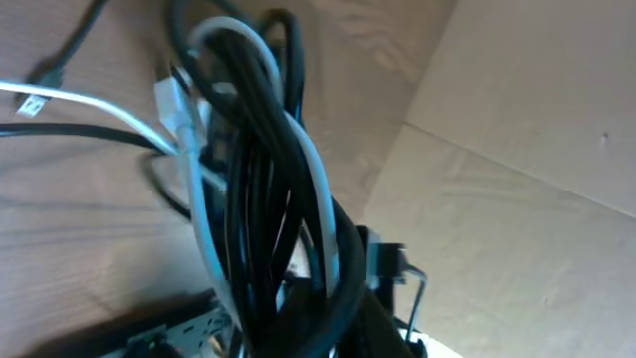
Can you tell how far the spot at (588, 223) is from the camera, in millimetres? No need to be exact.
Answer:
approximately 642 millimetres
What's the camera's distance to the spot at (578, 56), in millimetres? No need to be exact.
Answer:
approximately 645 millimetres
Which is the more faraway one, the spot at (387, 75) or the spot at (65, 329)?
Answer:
the spot at (387, 75)
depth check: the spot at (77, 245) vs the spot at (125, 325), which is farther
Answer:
the spot at (125, 325)
